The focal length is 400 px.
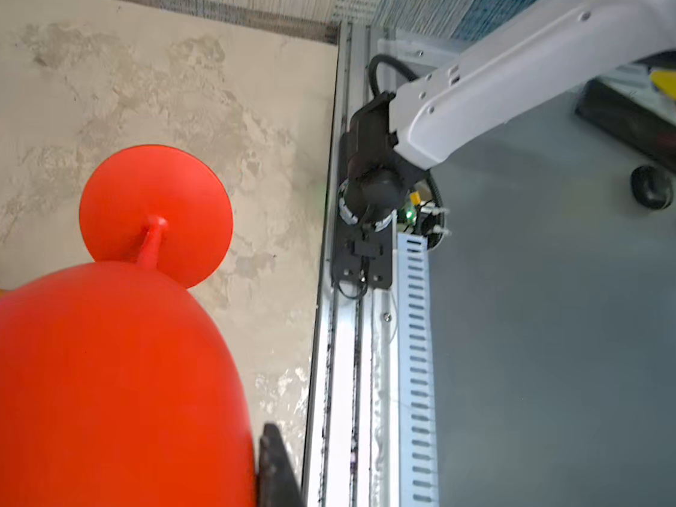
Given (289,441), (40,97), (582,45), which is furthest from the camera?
(40,97)

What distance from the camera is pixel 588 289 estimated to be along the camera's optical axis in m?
0.577

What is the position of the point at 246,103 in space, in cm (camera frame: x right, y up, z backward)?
(-13.0, 19.6, -53.6)

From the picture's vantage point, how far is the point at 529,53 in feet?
0.958

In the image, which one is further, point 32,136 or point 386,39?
point 386,39

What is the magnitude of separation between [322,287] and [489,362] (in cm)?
19.8

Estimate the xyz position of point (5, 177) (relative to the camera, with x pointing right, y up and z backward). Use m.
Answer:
(-0.397, 0.084, -0.405)

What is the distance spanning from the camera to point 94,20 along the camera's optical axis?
1.682ft

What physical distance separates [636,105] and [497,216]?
314mm

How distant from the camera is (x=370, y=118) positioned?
1.279ft

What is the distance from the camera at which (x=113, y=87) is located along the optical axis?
486mm

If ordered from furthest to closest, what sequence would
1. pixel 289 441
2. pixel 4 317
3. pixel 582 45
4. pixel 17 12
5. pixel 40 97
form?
pixel 17 12 → pixel 40 97 → pixel 289 441 → pixel 582 45 → pixel 4 317

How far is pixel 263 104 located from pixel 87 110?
23.8 cm

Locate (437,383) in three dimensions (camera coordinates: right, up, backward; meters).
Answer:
(0.098, -0.128, -0.481)

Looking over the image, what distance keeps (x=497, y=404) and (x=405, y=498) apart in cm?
13.8

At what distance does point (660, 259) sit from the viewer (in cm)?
62.2

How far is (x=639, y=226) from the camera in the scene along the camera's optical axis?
634mm

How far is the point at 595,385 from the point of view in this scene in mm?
533

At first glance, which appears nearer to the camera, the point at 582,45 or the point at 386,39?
the point at 582,45

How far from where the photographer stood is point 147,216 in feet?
0.563

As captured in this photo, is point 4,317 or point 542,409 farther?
point 542,409

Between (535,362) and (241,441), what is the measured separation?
1.664 ft

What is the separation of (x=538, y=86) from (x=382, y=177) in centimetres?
13.5
